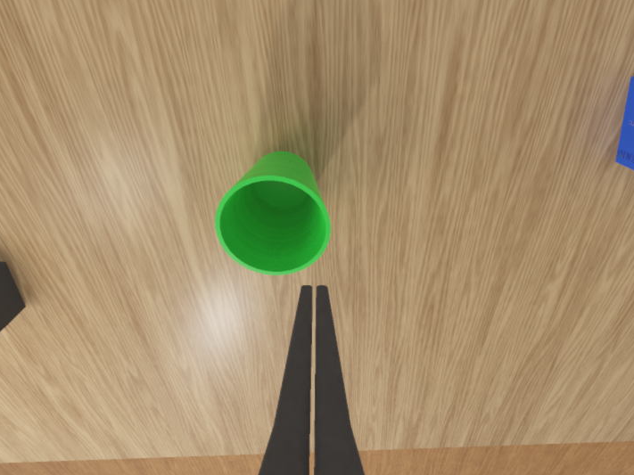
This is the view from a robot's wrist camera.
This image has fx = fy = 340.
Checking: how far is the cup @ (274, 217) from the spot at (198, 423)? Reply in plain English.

The vector from the cup @ (274, 217) to the spot at (198, 423) has a length of 36.2 cm.

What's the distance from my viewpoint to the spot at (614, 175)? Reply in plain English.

In this image, the depth of the spot at (614, 175) is roughly 28.0 cm.

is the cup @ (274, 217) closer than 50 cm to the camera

Yes.

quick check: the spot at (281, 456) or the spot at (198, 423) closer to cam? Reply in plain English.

Looking at the spot at (281, 456) and the spot at (198, 423), what sits nearer the lens is the spot at (281, 456).

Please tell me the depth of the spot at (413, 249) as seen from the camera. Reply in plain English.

The estimated depth of the spot at (413, 249) from the camera is 31.8 cm.

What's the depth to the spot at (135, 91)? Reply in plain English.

The estimated depth of the spot at (135, 91) from the camera is 24.3 cm.

